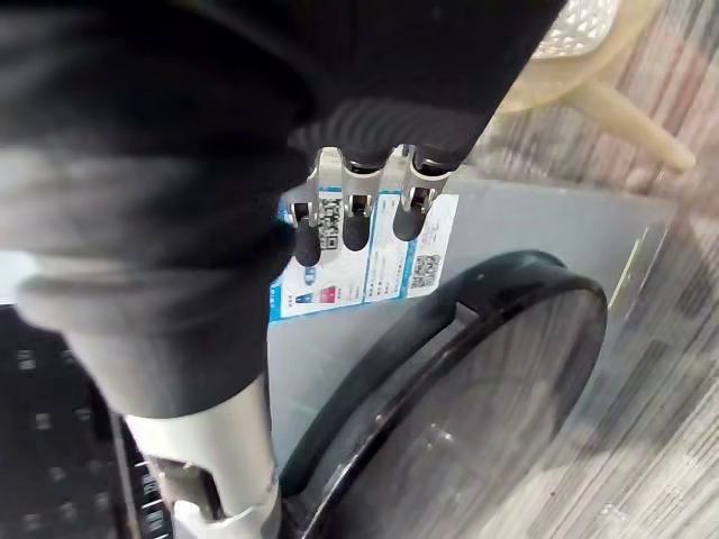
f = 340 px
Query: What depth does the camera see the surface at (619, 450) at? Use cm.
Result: 58.2 cm.
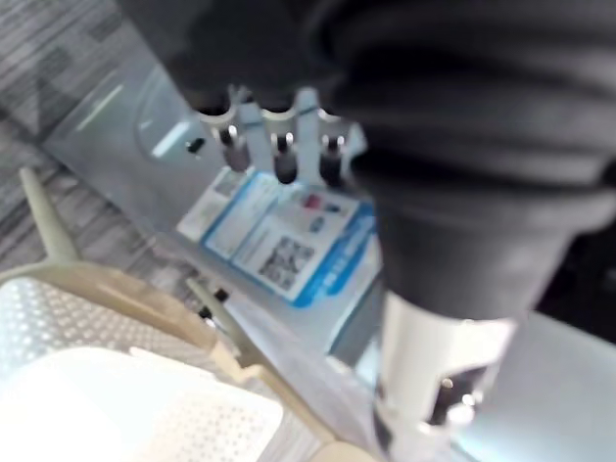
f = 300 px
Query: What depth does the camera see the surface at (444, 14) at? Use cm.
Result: 3.7 cm.
